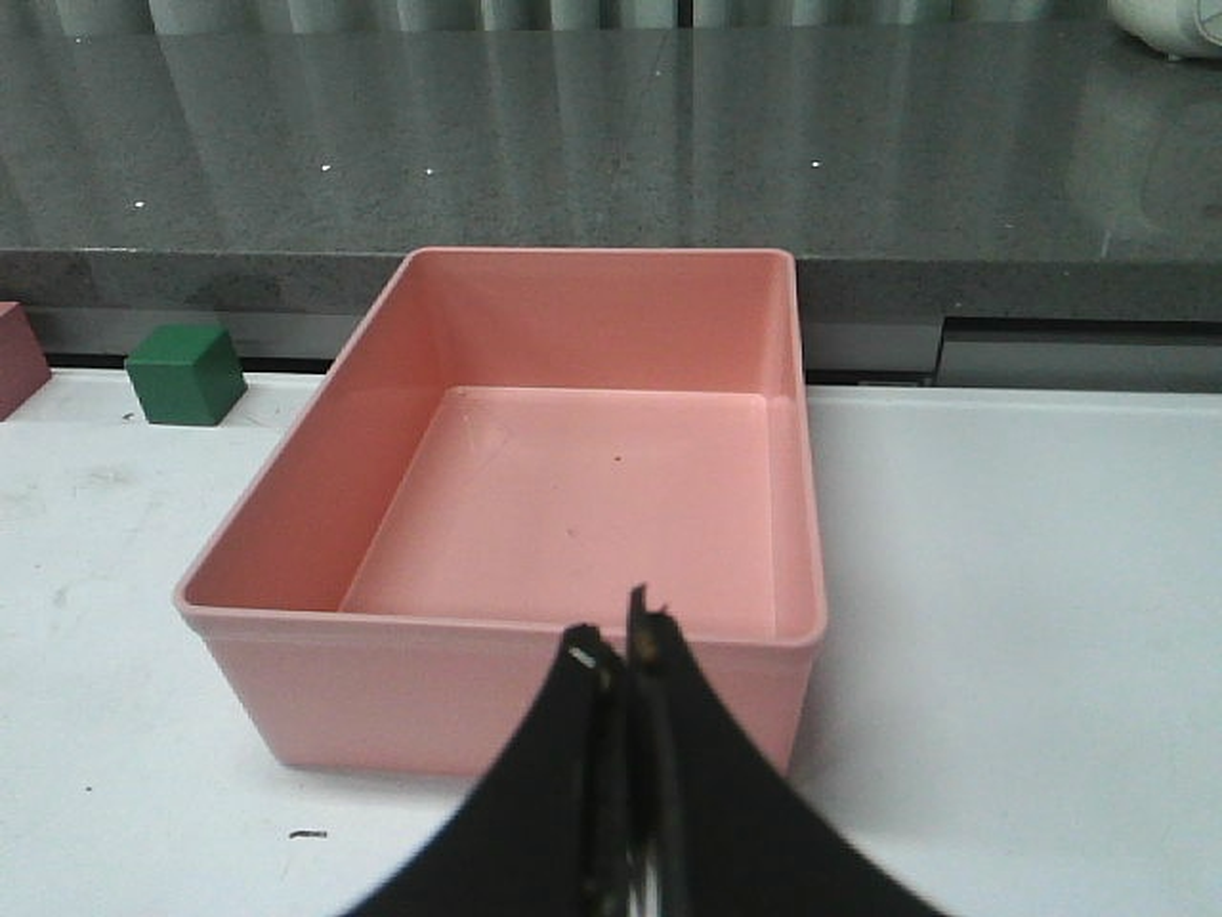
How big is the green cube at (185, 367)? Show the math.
Physical span ≈ 6.7 cm
Edge pixels: (185, 325), (185, 425)
Apparent span = 425 − 325 = 100 px
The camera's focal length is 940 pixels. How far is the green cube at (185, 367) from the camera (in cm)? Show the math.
Depth = focal length × physical span ÷ apparent span = 940 × 6.7 ÷ 100 = 63.0 cm
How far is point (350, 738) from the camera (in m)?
0.39
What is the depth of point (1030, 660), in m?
0.45
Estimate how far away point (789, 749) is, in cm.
37.4
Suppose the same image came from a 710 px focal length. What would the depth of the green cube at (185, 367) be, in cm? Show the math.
Depth = focal length × physical span ÷ apparent span = 710 × 6.7 ÷ 100 = 47.6 cm
